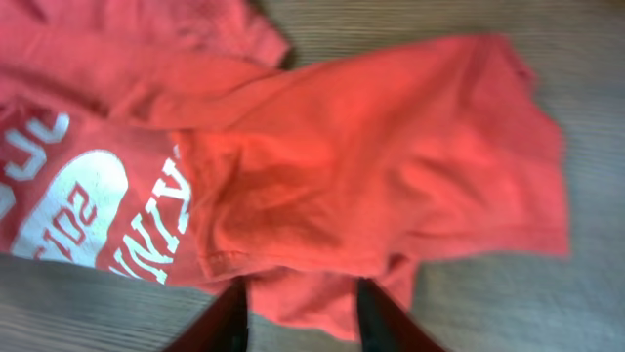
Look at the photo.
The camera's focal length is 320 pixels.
Q1. Is pixel (376, 39) nearer than 12 centimetres to the camera or not? (Y/N)
A1. N

Q2. depth of pixel (123, 230)
(Unit: cm) No need to be exact. Say it as you would aloud.
A2. twenty centimetres

Q3. Work out which of pixel (494, 40) and pixel (23, 212) is closer to the camera.
A3. pixel (494, 40)

